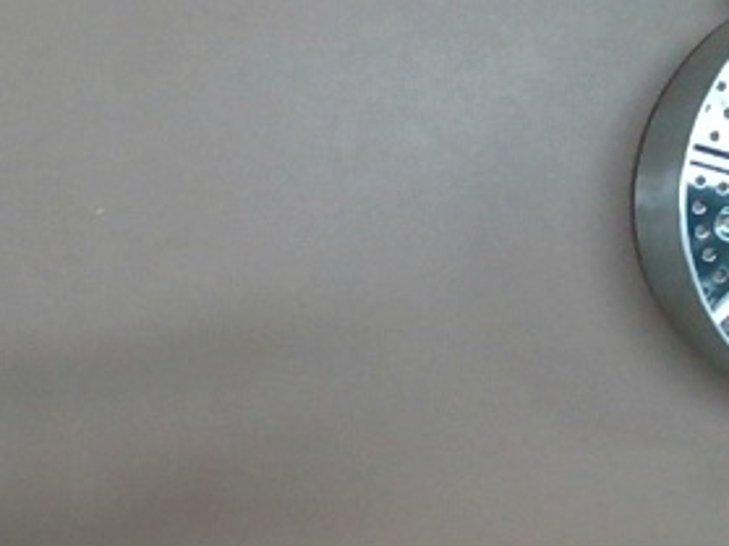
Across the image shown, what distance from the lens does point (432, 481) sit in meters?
0.595

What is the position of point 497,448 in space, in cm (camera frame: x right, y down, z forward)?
(7.8, 10.4, 59.5)

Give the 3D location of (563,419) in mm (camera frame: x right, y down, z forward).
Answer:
(116, 86, 595)

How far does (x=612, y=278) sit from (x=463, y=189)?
10.0cm

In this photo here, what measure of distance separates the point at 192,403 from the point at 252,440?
41 millimetres

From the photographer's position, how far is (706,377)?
1.957 ft

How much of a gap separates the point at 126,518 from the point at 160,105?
9.57 inches

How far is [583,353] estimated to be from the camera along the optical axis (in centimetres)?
59.3

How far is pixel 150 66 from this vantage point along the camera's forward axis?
57.2 centimetres

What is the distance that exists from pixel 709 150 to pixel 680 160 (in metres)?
0.073

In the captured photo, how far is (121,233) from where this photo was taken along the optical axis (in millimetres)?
578

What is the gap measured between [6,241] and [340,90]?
210 mm

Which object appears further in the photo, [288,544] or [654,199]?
[288,544]

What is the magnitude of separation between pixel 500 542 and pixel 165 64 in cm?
33.9

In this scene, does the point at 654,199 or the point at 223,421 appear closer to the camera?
the point at 654,199

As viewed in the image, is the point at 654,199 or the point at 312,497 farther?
the point at 312,497

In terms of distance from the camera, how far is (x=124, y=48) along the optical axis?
0.570m

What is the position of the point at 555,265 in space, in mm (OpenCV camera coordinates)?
(108, -3, 588)

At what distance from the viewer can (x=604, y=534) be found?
60.2 cm

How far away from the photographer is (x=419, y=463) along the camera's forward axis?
0.594 meters

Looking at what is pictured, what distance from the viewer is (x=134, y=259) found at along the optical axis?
22.80 inches
